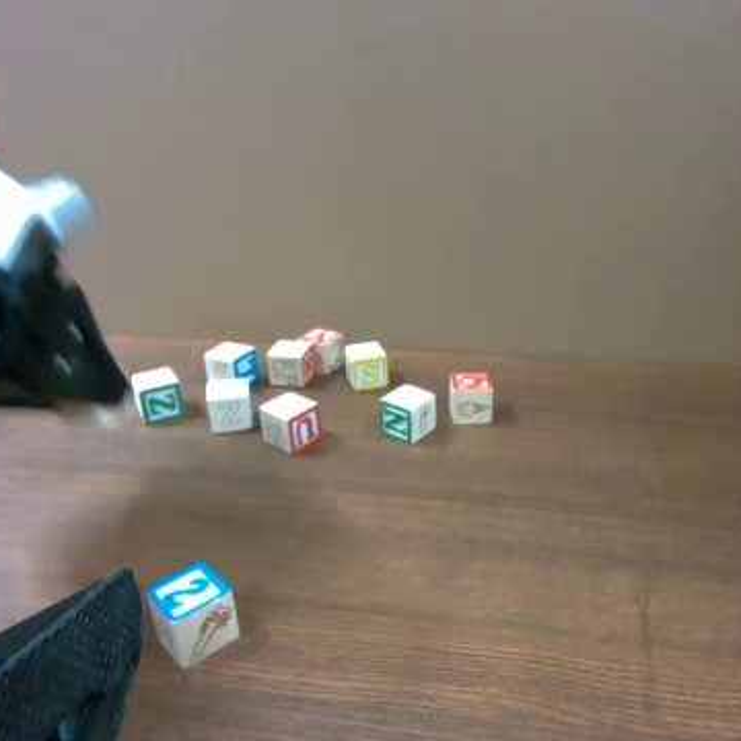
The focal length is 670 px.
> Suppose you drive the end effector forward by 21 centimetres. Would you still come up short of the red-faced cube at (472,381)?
Yes
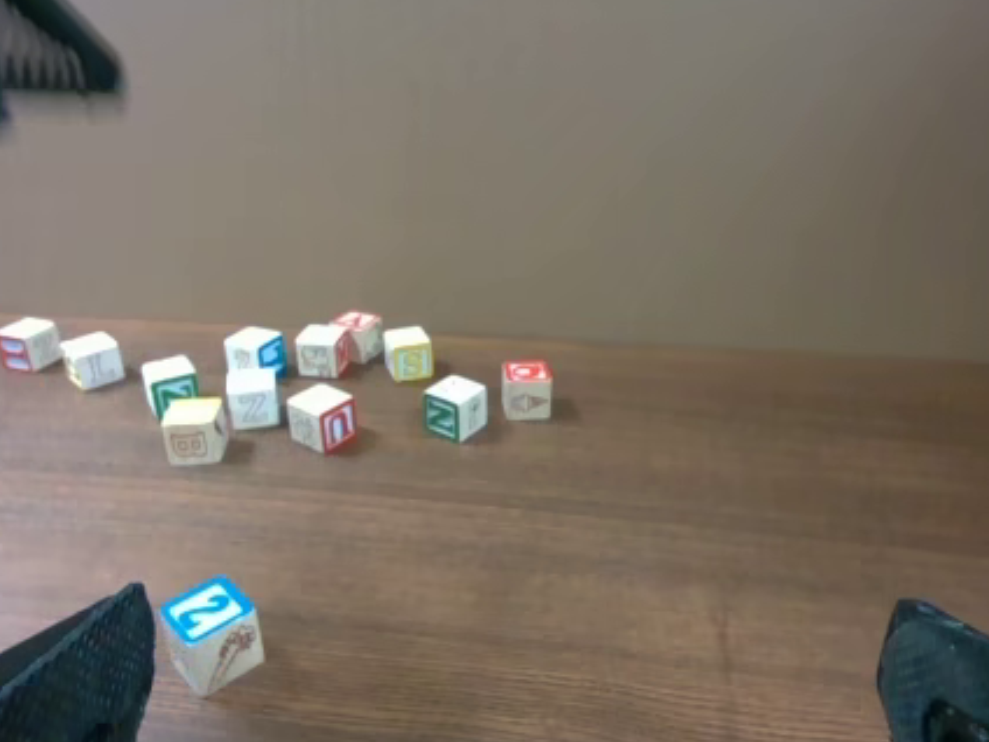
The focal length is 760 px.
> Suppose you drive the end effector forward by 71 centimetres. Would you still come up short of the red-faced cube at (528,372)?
No
